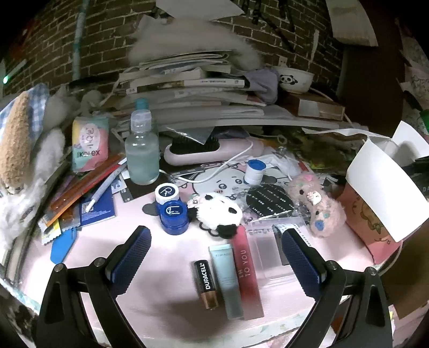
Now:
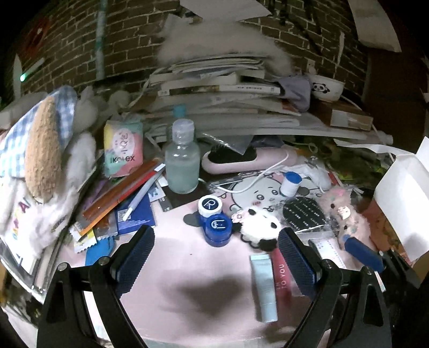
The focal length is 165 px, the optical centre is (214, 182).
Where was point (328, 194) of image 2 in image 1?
[295, 180]
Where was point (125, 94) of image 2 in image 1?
[96, 93]
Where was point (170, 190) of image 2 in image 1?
[132, 182]
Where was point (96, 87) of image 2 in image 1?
[71, 88]
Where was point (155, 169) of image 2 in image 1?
[119, 163]
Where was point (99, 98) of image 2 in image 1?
[73, 99]
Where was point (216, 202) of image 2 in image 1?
[172, 189]
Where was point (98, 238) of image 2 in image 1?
[62, 229]
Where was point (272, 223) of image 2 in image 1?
[230, 209]
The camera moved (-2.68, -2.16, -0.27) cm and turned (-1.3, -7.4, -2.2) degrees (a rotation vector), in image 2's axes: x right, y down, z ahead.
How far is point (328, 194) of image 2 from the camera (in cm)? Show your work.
Same point in image 1: (295, 180)
Lens distortion: too large to triangulate
Depth: about 21.8 cm
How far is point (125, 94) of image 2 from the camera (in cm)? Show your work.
Same point in image 1: (96, 93)
Lens distortion: too large to triangulate
Depth: about 33.9 cm
